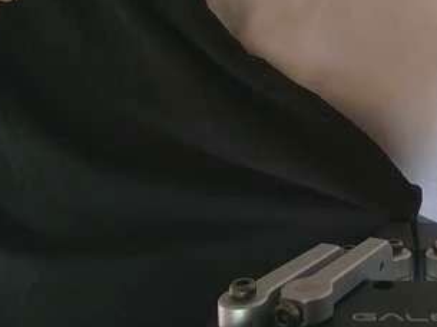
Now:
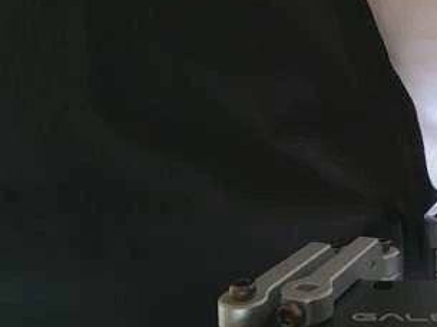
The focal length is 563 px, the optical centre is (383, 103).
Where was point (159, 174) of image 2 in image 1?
out of view
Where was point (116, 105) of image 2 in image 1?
out of view
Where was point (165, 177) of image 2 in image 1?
out of view
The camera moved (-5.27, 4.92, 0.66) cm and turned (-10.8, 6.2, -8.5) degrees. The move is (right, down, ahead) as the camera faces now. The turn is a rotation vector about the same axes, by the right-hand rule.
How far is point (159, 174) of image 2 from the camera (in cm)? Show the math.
Same point in image 1: out of view, so can't triangulate
Depth: about 29.5 cm
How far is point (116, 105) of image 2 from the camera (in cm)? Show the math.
Same point in image 1: out of view, so can't triangulate
Depth: about 29.6 cm
